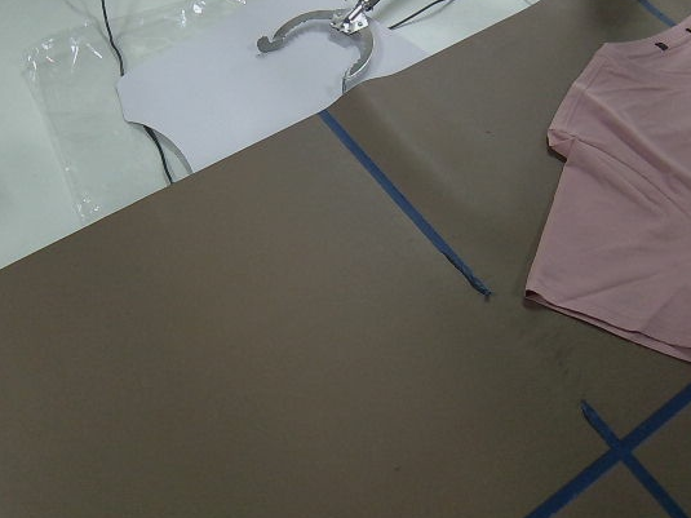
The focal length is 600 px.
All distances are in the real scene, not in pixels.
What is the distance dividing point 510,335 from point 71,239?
38.7 cm

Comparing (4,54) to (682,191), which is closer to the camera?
(682,191)

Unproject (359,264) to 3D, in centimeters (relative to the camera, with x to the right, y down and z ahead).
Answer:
(1.2, 0.4, 52.0)

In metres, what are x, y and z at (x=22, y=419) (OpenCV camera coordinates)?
(-0.246, 0.122, 0.451)

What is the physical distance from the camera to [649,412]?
0.459 meters

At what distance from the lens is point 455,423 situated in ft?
1.488

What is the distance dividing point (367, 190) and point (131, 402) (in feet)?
0.896

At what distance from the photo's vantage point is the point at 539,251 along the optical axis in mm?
526

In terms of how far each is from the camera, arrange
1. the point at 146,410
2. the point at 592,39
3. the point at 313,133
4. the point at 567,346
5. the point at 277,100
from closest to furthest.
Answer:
the point at 146,410
the point at 567,346
the point at 313,133
the point at 592,39
the point at 277,100

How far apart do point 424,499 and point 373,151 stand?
12.41 inches

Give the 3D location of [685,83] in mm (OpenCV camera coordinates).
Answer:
(352, -182, 631)

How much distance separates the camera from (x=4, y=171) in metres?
0.692

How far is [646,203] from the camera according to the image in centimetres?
55.3

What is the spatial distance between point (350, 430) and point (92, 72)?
0.592 meters

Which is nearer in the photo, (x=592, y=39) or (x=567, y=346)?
(x=567, y=346)

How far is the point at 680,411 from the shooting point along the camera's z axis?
0.460 meters

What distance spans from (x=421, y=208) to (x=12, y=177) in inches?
18.89

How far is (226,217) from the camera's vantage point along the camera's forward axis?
1.777ft

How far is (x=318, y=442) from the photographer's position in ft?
1.461

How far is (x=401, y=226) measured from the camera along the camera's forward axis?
21.25 inches

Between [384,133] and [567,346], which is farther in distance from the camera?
[384,133]

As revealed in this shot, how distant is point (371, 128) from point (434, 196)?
0.326 feet

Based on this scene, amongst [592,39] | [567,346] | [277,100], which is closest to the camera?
[567,346]
